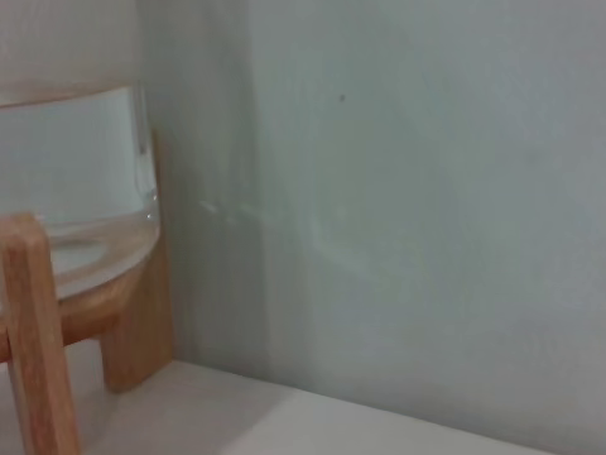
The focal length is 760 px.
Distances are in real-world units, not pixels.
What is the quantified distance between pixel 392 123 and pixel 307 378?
0.524ft

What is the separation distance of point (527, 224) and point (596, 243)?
31mm

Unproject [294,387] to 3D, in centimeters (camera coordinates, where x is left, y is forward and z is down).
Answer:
(0.5, 44.2, 9.1)

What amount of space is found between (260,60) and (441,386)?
190mm

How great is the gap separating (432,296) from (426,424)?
0.067m

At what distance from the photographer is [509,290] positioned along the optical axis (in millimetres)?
356

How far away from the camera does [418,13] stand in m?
0.336

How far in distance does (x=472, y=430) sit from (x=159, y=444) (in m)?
0.157

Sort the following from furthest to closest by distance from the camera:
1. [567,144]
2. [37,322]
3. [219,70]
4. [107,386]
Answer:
1. [107,386]
2. [219,70]
3. [567,144]
4. [37,322]

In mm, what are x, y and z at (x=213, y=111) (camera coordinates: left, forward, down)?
(47, 409, -62)

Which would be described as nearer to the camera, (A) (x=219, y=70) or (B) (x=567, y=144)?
(B) (x=567, y=144)

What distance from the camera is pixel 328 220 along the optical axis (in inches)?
15.53

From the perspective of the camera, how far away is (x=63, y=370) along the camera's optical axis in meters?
0.264

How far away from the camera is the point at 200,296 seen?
1.498 ft

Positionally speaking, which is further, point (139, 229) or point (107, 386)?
point (107, 386)

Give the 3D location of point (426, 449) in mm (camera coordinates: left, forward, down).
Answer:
(-60, 372, 107)

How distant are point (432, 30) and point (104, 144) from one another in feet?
0.489

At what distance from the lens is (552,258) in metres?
0.341

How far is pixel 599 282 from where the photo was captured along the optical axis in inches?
13.14

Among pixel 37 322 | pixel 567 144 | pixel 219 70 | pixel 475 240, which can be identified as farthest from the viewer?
pixel 219 70

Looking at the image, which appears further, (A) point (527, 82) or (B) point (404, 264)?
(B) point (404, 264)

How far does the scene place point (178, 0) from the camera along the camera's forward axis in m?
0.397

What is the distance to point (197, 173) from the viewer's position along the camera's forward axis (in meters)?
0.428
